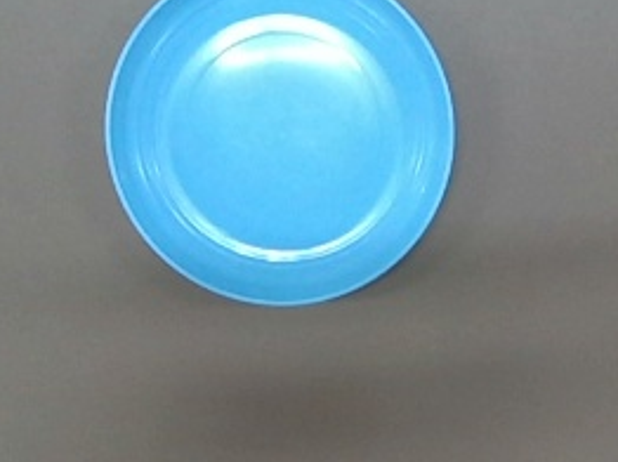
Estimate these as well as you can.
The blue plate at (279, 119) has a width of 196 millimeters.
